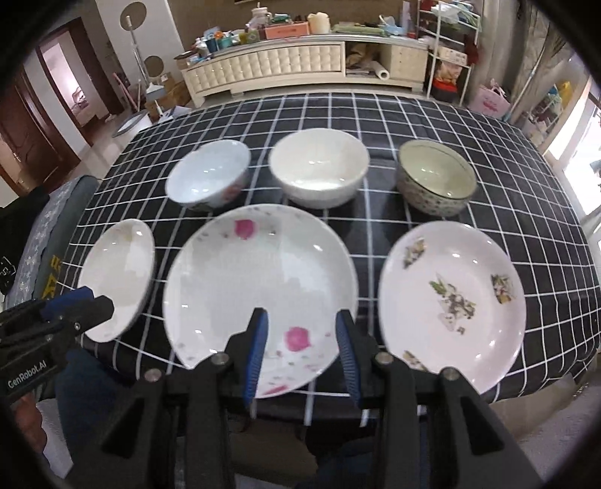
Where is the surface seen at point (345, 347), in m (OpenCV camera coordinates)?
(0.019, 0.040, 0.094)

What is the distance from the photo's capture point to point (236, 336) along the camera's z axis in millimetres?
91

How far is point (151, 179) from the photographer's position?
33.3cm

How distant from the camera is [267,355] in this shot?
0.609 feet

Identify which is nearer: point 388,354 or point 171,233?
point 388,354

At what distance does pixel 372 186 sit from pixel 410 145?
7.2cm

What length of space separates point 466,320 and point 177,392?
23.4 cm

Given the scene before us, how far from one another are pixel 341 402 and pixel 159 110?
1.870 meters

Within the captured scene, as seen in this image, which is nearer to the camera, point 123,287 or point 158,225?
point 123,287

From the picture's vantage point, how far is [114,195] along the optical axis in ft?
1.110

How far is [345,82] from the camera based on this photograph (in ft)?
4.025

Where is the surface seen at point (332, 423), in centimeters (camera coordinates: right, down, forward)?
(2.7, 14.4, 15.7)

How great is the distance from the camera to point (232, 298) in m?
0.215

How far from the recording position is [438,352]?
6.57 inches

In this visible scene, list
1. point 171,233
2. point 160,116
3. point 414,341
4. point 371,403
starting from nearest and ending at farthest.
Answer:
point 371,403 < point 414,341 < point 171,233 < point 160,116

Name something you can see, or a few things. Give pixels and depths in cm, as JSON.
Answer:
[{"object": "plates", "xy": [260, 286], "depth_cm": 21.8}]

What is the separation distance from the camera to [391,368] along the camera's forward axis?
0.069m

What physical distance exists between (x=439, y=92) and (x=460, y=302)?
5.322 feet
